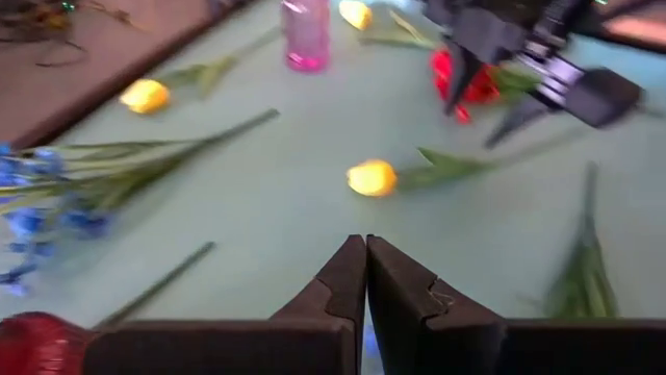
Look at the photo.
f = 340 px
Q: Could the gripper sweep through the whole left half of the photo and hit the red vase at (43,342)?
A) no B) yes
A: B
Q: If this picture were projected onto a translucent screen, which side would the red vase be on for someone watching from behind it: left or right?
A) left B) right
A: B
